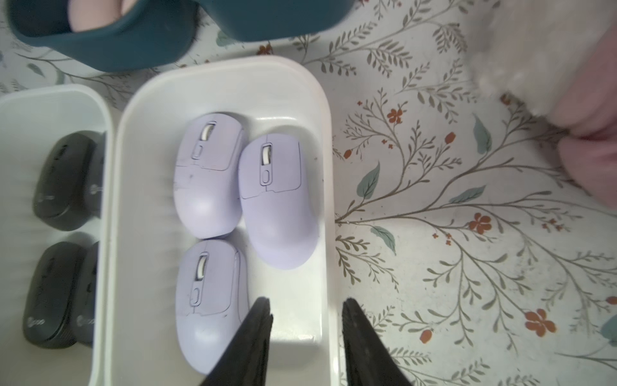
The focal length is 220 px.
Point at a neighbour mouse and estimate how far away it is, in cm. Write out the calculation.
Location: (281, 221)
Edges: (262, 136), (290, 268)
Size in pixels = √((290 - 262)² + (268 - 136)²) = 135 px
Real size ≈ 10.9 cm
Depth = focal length · real size / size in pixels = 220 · 10.9 / 135 = 17.8 cm
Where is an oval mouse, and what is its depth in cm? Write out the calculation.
Location: (206, 196)
Edges: (174, 173), (237, 177)
Size in pixels = √((237 - 174)² + (177 - 173)²) = 63 px
Real size ≈ 5.4 cm
Depth = focal length · real size / size in pixels = 220 · 5.4 / 63 = 18.9 cm
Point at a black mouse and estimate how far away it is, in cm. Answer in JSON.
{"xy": [58, 206], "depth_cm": 22.2}
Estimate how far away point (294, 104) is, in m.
0.195
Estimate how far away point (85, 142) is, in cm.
23.8
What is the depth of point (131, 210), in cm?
18.0
